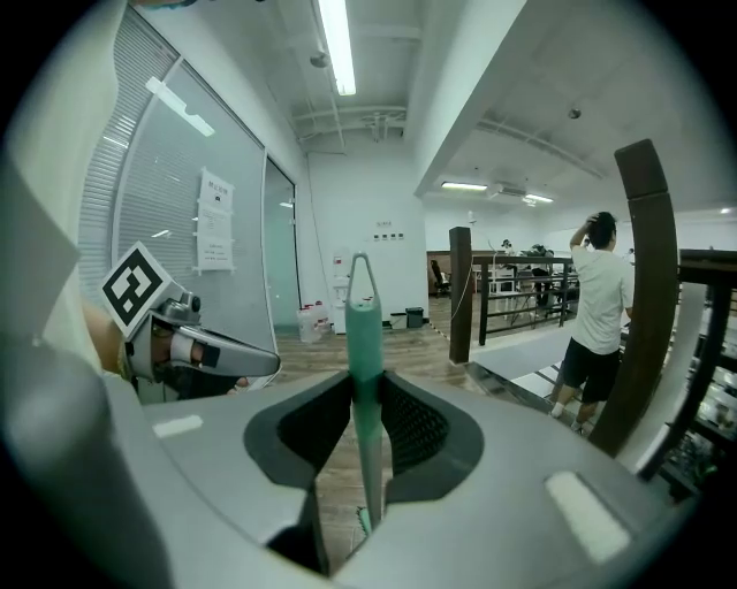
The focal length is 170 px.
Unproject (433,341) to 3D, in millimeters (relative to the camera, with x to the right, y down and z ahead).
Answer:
(843, 712, 2137)

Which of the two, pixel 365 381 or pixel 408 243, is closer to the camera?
pixel 365 381

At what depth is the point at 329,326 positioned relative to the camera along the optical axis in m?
2.762

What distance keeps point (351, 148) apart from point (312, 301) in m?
2.747

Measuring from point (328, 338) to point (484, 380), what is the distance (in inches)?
78.91

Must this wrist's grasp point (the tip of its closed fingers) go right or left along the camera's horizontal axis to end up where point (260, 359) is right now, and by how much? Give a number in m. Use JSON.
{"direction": "left", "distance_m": 0.098}

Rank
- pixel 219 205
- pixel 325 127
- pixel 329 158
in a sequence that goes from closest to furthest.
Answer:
pixel 219 205, pixel 325 127, pixel 329 158

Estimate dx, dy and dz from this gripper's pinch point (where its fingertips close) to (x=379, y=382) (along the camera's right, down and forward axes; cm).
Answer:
(1.4, 0.6, -0.7)

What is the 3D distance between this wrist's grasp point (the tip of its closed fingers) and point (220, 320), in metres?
1.375

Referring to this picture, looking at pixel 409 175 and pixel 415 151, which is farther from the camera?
pixel 409 175

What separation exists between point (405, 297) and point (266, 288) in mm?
2035

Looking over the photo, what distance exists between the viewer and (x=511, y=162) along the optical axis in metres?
2.942

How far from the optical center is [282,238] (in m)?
2.267

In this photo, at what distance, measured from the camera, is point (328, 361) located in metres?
1.790

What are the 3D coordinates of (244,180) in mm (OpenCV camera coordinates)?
(-1099, -945, 1205)

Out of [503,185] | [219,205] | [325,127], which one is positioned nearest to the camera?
[219,205]

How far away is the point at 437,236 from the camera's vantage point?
4.895 m

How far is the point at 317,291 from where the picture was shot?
274.0cm

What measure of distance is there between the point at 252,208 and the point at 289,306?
1.521m

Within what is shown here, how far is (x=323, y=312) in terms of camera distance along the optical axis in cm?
265.6

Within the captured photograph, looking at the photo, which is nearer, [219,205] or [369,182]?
[219,205]

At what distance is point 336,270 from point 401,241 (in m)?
1.142

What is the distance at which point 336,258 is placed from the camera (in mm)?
2624

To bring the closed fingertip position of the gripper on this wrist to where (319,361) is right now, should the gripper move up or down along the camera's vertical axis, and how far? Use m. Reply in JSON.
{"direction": "down", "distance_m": 0.782}

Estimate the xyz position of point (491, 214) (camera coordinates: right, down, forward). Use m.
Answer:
(3.922, -2.316, 4.685)

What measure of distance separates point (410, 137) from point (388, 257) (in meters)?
2.092

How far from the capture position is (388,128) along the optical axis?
2.500m
